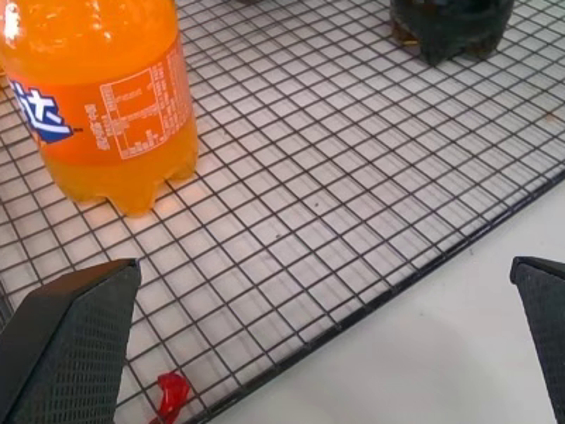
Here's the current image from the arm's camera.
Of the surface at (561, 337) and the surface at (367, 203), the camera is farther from the surface at (367, 203).
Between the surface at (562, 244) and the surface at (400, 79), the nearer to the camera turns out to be the surface at (562, 244).
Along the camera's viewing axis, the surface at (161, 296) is 204 millimeters out.
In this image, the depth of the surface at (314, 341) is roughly 186 millimeters.
